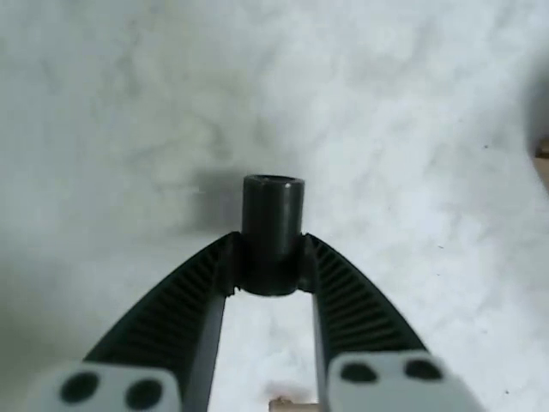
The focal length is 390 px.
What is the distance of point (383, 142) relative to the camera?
15.5cm

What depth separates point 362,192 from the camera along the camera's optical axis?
0.517ft

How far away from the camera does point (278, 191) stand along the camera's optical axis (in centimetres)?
12.5

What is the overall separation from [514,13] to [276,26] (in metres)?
0.09

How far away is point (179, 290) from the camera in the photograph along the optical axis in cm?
10.7

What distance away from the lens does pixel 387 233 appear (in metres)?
0.16

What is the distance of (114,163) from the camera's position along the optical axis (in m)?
0.14

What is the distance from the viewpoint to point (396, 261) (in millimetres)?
164

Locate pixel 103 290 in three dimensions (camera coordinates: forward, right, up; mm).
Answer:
(149, -64, -34)

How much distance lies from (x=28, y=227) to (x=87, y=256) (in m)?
0.02

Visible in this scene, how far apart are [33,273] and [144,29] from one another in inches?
3.82

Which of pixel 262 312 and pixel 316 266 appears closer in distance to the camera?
pixel 316 266

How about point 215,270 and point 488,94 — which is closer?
point 215,270

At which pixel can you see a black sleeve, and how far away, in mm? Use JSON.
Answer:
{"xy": [273, 210], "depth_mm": 126}

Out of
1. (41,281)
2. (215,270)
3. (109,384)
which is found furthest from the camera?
(41,281)

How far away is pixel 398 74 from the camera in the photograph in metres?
0.15

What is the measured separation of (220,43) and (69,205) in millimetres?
81

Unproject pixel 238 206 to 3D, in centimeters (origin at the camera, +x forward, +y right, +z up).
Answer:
(15.2, -1.3, -0.3)
